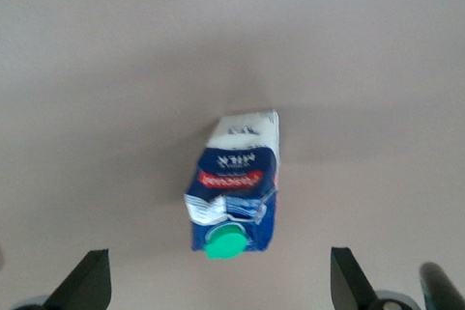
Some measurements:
The width of the milk at (238, 180) is 74 mm.
The milk at (238, 180) is at a depth of 322 mm.
